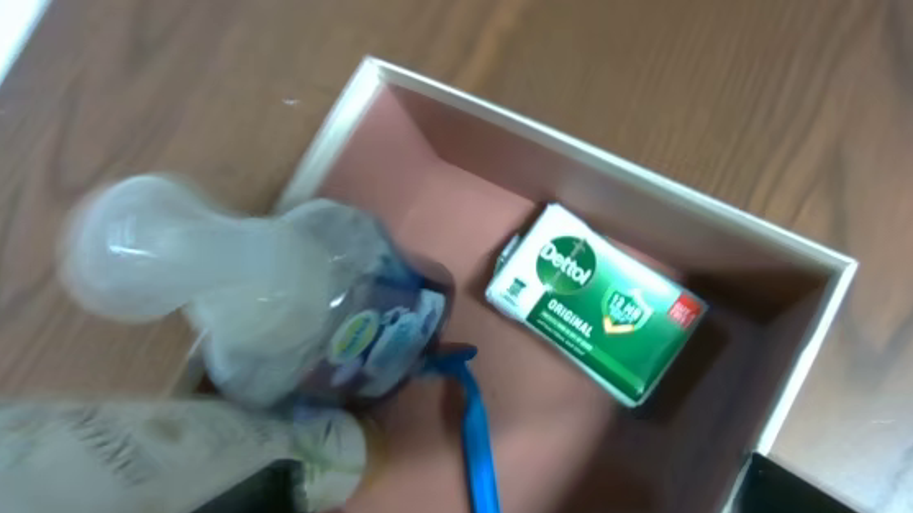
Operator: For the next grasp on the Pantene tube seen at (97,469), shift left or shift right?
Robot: left
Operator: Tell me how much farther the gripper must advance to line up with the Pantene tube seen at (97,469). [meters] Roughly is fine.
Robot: 0.03
